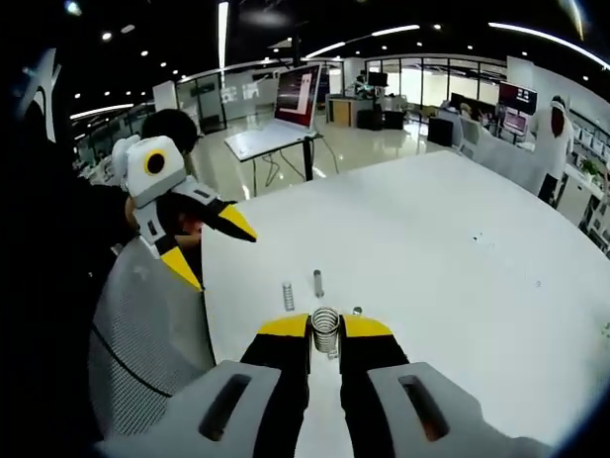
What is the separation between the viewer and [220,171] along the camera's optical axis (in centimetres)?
329.5

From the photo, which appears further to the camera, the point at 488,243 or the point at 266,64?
the point at 266,64

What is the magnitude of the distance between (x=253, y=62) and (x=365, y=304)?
265.61 inches

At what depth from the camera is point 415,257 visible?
38.0 cm

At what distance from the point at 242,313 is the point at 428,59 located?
646.5 cm

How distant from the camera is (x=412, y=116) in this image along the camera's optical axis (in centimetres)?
458.0

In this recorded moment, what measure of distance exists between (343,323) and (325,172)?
279.1 centimetres

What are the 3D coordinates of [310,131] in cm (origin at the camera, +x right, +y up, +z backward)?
(1.6, 31.9, -63.1)

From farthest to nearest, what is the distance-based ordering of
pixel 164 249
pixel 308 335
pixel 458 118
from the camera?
pixel 458 118 → pixel 164 249 → pixel 308 335

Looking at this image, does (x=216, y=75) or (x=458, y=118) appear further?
(x=216, y=75)

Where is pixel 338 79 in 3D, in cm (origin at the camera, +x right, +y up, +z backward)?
(92.3, 438.4, -496.7)

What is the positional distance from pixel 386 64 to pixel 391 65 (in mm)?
159

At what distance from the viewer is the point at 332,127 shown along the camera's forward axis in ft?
16.092

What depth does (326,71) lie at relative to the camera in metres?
4.731

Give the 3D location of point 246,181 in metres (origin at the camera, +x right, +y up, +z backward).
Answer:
(-0.815, 0.655, -2.788)

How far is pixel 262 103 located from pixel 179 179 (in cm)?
636.4

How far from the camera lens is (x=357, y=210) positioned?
0.538 m

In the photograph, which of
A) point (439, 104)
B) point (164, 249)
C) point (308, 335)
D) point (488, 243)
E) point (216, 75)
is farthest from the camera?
point (216, 75)

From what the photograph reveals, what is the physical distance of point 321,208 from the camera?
0.563m

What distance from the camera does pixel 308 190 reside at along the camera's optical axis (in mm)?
652

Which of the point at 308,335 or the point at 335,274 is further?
the point at 335,274

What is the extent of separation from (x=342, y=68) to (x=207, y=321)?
6.734 m

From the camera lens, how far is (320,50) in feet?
15.113
